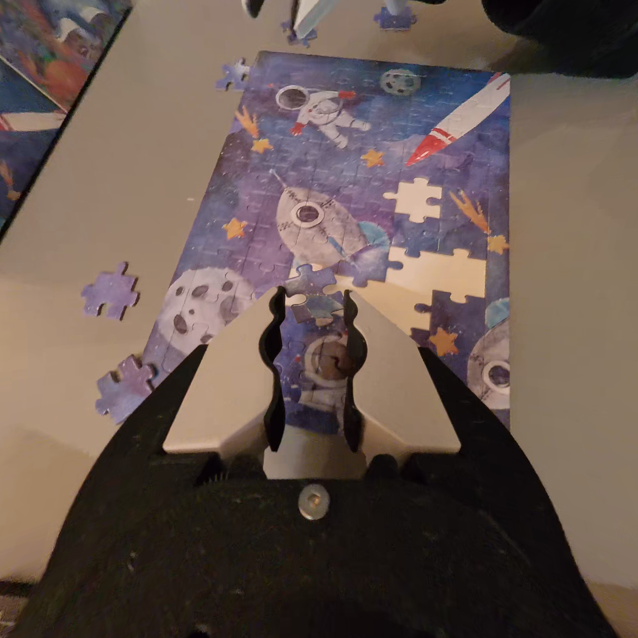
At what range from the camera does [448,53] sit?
229mm

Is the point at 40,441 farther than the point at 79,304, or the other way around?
the point at 79,304

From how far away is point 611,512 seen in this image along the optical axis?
0.132 meters

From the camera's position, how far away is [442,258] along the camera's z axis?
175 mm

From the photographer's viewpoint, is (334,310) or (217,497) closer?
(217,497)

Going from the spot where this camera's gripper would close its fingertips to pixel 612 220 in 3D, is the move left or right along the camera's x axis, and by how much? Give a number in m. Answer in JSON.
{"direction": "right", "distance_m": 0.196}

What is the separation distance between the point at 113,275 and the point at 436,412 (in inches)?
8.15

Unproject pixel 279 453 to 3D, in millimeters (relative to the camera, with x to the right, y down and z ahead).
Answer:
(-22, 73, 145)

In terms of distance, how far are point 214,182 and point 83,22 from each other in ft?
0.649

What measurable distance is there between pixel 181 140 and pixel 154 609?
0.877 ft

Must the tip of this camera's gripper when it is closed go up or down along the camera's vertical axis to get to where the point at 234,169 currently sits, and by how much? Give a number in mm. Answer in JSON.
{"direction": "up", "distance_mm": 98}

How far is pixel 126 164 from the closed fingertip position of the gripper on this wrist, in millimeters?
190

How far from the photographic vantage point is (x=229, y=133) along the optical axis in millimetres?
213

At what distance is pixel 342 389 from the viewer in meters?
0.153

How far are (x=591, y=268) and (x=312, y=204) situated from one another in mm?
185

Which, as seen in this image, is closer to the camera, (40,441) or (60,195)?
(40,441)

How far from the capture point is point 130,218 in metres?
0.193

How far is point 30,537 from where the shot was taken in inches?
5.42

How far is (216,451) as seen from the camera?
0.062 metres

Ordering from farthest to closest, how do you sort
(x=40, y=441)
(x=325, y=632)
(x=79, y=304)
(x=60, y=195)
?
(x=60, y=195) → (x=79, y=304) → (x=40, y=441) → (x=325, y=632)

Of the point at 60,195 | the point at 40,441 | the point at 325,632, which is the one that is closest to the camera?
the point at 325,632

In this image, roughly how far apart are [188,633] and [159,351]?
0.498 feet

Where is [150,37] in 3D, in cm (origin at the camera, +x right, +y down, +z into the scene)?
(-15.8, -26.3, 25.0)

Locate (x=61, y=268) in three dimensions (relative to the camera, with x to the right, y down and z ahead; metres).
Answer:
(-0.176, -0.034, 0.183)

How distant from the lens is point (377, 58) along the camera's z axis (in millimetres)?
230

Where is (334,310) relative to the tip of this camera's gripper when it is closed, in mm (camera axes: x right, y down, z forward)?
(9, 9, 5)

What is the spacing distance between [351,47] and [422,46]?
2.43 inches
